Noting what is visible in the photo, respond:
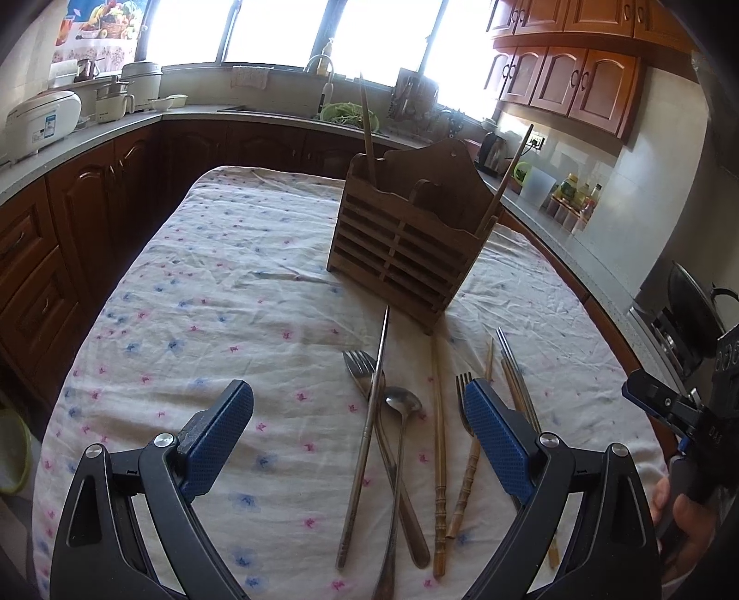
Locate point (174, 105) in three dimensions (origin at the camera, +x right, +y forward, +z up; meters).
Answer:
(-0.954, 1.002, 1.043)

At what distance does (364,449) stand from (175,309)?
0.660ft

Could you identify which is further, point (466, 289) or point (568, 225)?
point (568, 225)

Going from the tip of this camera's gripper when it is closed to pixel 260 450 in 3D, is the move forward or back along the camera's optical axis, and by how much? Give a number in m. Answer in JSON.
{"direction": "forward", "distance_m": 0.030}

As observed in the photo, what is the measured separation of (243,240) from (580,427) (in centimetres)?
47.4

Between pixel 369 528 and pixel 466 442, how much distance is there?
10.8 cm

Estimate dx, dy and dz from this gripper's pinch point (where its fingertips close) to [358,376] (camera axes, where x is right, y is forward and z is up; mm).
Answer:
(2, 94, -25)

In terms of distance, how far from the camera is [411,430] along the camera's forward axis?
7.96 inches

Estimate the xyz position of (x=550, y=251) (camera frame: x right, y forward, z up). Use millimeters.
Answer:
(549, 657, 144)

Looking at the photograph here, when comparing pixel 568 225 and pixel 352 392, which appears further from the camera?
pixel 568 225

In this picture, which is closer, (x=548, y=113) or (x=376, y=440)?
(x=376, y=440)

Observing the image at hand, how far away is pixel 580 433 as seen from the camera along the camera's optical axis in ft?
0.746

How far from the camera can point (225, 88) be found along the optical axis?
1.203m

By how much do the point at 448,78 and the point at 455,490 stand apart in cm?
215.7

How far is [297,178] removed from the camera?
50.2 centimetres

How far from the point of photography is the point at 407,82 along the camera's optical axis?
47.04 inches

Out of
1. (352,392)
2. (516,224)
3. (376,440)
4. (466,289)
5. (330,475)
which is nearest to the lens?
(330,475)

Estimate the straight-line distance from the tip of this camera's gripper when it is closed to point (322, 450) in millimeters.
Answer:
81

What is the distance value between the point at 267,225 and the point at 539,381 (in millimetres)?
406

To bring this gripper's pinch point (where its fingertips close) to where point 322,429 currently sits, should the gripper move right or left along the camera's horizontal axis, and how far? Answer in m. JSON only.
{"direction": "left", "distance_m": 0.023}

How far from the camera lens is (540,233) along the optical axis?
692 millimetres

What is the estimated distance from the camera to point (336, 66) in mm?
1272

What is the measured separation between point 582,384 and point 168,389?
47.4cm

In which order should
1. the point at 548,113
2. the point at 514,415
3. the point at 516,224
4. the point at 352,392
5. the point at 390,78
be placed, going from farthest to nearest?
the point at 390,78 > the point at 548,113 > the point at 516,224 > the point at 352,392 > the point at 514,415

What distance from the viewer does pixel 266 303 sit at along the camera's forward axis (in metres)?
0.262

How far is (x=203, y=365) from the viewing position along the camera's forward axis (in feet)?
0.635

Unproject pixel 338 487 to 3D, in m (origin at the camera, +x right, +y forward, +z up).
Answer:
(-0.011, 0.156, -0.119)
